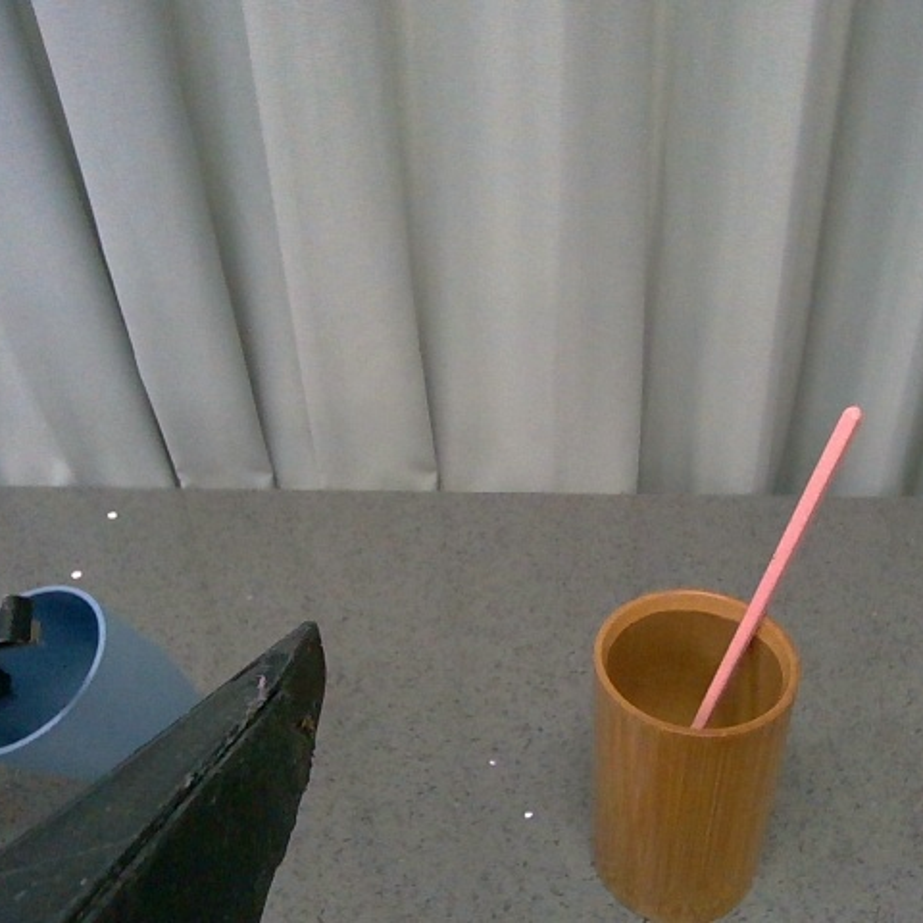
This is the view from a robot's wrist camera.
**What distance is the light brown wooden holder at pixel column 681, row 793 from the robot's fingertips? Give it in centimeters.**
22.4 centimeters.

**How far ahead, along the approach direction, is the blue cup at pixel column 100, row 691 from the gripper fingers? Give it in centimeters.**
Approx. 15.0 centimeters.

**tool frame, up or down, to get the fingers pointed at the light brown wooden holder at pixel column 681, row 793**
Go down.

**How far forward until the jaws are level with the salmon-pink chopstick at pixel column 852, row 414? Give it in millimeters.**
204 millimeters from the fingertips.

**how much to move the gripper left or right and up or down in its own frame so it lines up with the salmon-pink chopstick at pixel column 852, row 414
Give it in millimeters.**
It's 110 millimeters right and 66 millimeters down.

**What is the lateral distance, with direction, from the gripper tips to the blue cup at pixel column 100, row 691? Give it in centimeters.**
Roughly 19.8 centimeters left.

